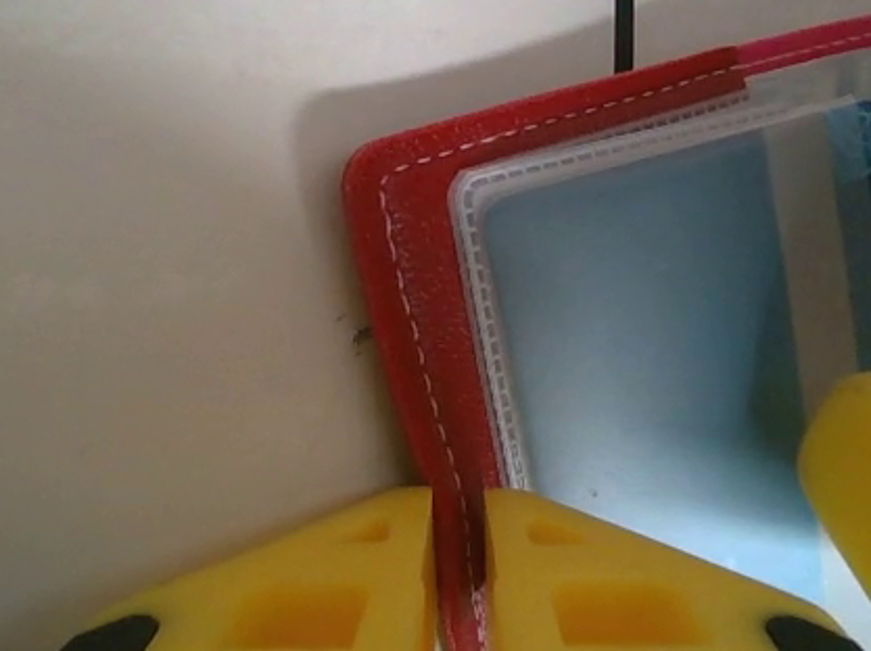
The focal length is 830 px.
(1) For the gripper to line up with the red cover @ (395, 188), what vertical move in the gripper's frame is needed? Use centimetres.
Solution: up: 3.8 cm
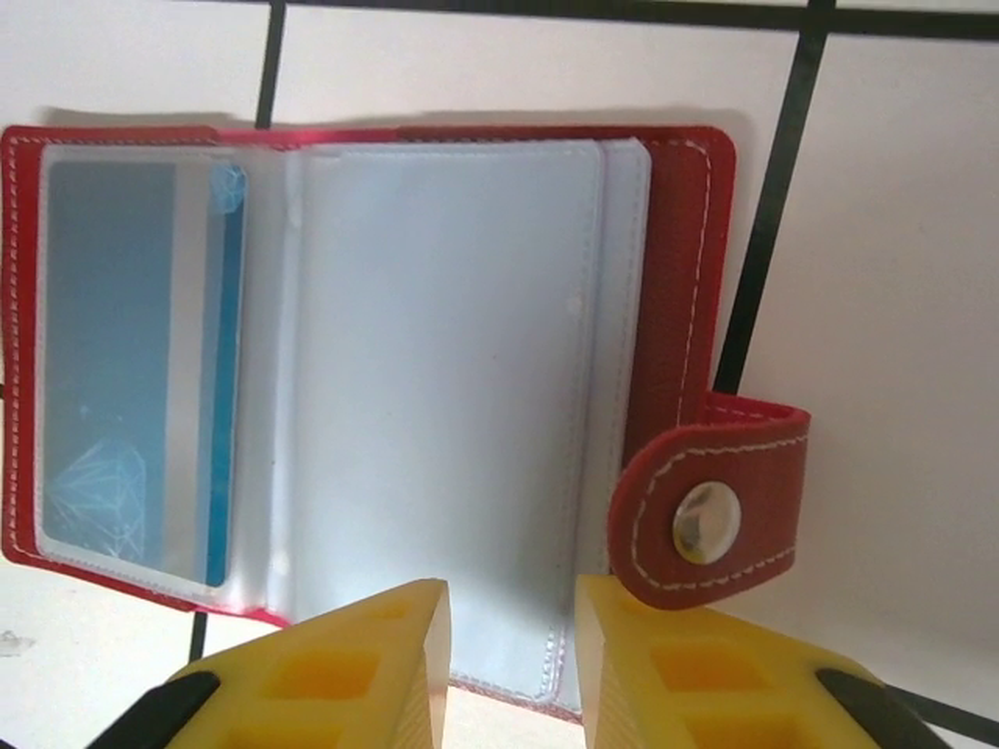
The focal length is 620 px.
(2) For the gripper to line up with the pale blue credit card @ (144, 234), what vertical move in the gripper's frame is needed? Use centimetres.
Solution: up: 4.3 cm
